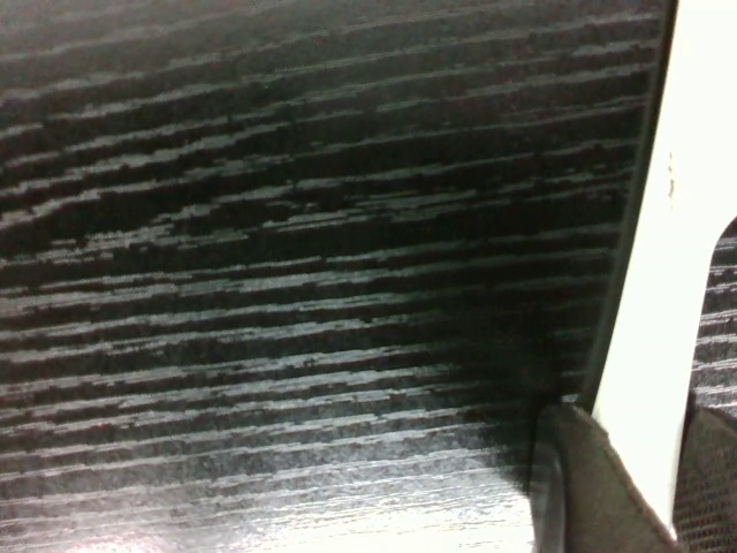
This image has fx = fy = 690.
How far does the camera sit from the pale blade at pixel (x=656, y=334)? Round it.
12 cm
What is the distance between the camera and pixel (x=365, y=154)? Round it.
12 cm
How far away from the viewer does pixel (x=62, y=507) sit? Round it.
13 cm
How far is pixel (x=173, y=97) from where the picture was taken? Round it.
11 cm
Tell me the distance from the viewpoint to pixel (x=45, y=452). Round it.
13 cm
Give the depth of pixel (x=348, y=25) relative to the camera. Round it.
11 cm
Work out how far the pale blade at pixel (x=656, y=334) is from pixel (x=21, y=471). Round it.
12 cm
How far does pixel (x=63, y=23) lie from the point of view of this shot? Round it.
11 cm
